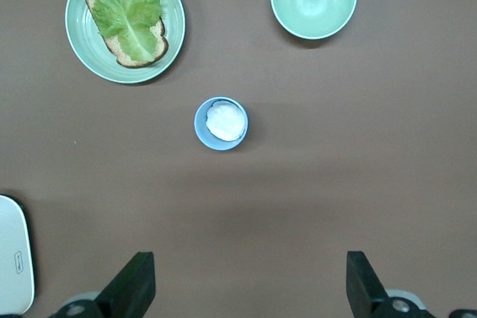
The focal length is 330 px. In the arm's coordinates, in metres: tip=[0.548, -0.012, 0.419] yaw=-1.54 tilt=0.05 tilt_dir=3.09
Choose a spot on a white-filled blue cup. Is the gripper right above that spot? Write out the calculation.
White-filled blue cup: pixel (212, 142)
Spot straight below the gripper: (267, 136)
Error right in the image ≈ -0.086 m
Error up in the image ≈ 0.004 m
Image right, in the arm's axes = (cos(yaw), sin(yaw)) = (cos(-1.54), sin(-1.54)) = (0.031, -1.000)
Image up, in the arm's axes = (-sin(yaw), cos(yaw)) = (1.000, 0.031)
Move = error right × image right + error up × image up = -0.086 × (0.031, -1.000) + 0.004 × (1.000, 0.031) = (0.001, 0.086) m
Goal = tip + move = (0.548, -0.012) + (0.001, 0.086) = (0.549, 0.074) m
Length of the move = √(0.001² + 0.086²) = 0.086 m
Lined up (within 0.02 m)? 0.086 ≥ 0.02, so no
